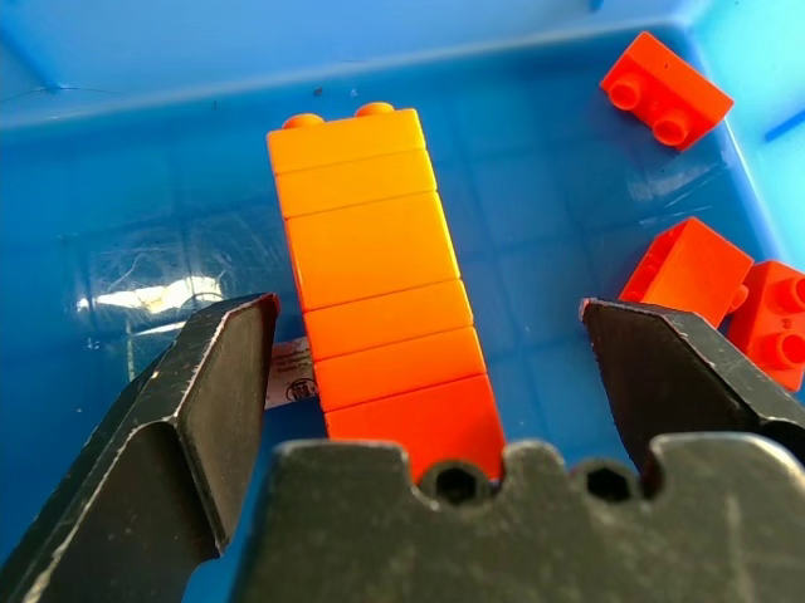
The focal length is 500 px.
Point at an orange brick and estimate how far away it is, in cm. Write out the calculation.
Location: (375, 373)
Endpoints: (318, 387), (479, 348)
Span in pixels = sqrt((479 - 318)**2 + (387 - 348)**2) = 166 px
Physical span ~ 3.1 cm
Distance = focal length * physical span / span in pixels = 500 * 3.1 / 166 = 9.3 cm
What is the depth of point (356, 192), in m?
0.101
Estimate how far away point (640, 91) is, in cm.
14.1
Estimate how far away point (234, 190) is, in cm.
13.0
